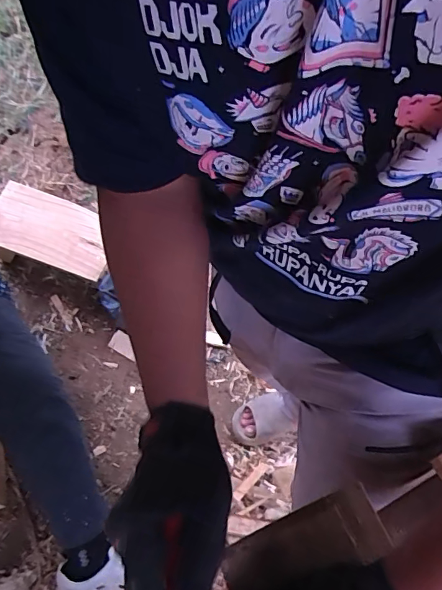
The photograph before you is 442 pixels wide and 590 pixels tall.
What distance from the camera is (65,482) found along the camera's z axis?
0.935 metres

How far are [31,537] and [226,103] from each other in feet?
3.651

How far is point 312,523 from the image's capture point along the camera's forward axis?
1.353 ft

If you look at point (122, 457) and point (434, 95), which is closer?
point (434, 95)

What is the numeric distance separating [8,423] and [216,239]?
810 mm

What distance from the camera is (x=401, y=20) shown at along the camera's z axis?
0.169 metres

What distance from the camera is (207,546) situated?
1.000 feet

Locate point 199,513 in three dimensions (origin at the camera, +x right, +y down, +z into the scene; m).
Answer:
(-0.016, 0.156, 0.313)

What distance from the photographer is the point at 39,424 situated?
3.170ft

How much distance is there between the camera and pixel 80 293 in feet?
4.285

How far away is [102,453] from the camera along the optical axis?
1114 mm

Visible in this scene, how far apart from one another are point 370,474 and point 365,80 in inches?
17.17

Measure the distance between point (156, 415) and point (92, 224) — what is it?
3.261 ft

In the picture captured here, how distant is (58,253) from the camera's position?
121.2 centimetres

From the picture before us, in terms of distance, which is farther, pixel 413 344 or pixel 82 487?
pixel 82 487

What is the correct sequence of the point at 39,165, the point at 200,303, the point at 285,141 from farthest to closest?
the point at 39,165, the point at 200,303, the point at 285,141

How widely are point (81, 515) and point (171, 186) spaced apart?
806 millimetres

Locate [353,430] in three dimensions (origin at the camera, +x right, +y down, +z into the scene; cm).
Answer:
(15.5, 16.0, 52.4)

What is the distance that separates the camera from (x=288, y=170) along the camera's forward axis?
26.2 centimetres

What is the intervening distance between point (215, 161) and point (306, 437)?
1.405 ft

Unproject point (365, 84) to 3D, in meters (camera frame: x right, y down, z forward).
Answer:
(0.061, -0.089, 0.195)

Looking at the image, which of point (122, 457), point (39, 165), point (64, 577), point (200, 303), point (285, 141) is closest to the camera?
point (285, 141)
